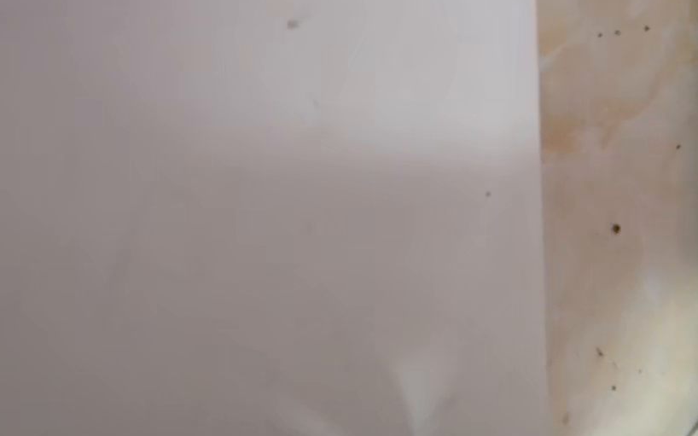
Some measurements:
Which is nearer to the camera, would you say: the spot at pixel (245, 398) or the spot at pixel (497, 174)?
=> the spot at pixel (245, 398)
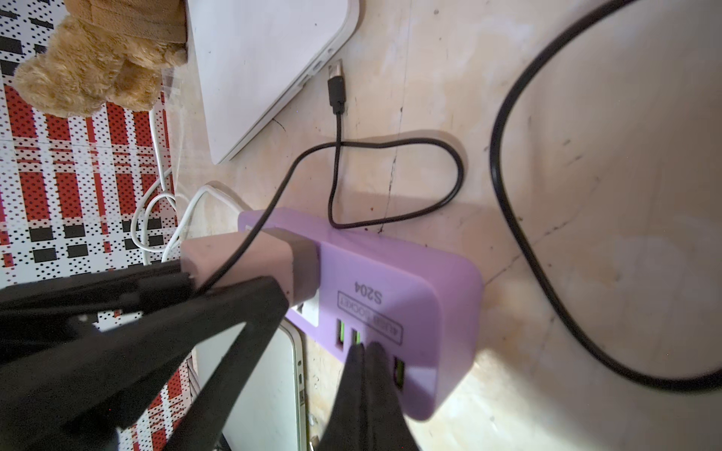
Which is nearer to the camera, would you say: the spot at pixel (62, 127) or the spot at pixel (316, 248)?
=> the spot at pixel (316, 248)
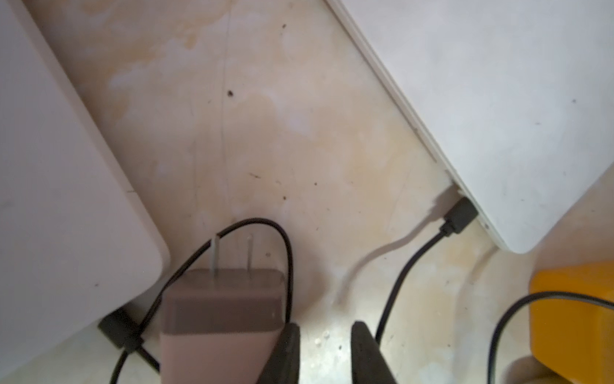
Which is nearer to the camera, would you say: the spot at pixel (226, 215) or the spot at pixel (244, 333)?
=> the spot at pixel (244, 333)
